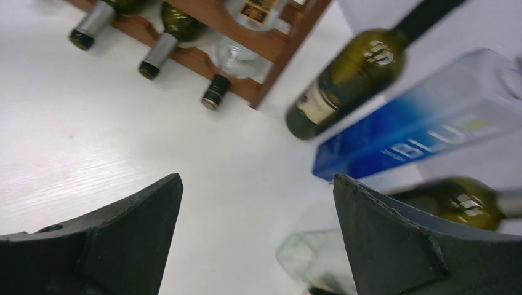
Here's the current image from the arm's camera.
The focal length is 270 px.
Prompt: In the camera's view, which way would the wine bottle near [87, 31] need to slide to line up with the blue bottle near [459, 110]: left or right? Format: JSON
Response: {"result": "right"}

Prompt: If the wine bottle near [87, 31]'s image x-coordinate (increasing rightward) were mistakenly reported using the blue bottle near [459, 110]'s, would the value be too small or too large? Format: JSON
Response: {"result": "too large"}

